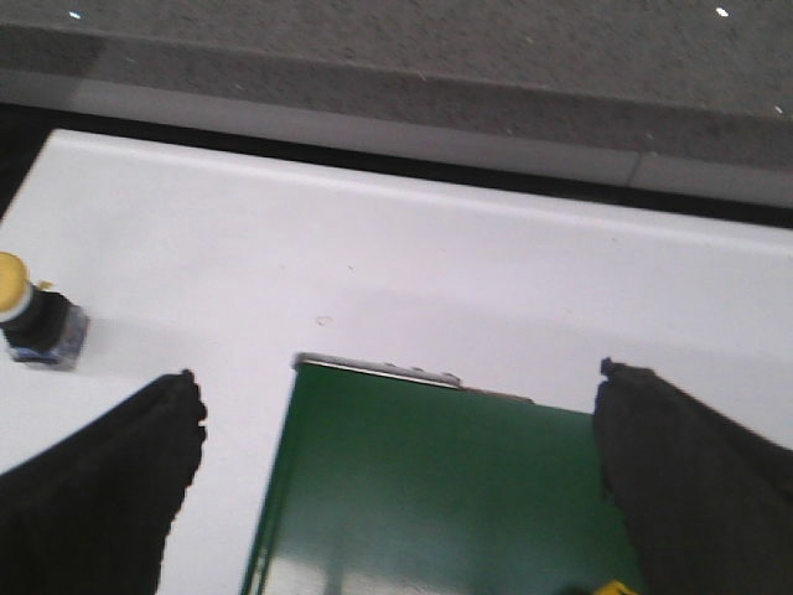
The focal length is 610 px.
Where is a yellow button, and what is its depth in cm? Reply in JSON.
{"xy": [13, 267], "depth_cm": 30.4}
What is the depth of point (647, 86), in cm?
33.0
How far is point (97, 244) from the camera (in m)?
0.397
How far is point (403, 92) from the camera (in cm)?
35.2
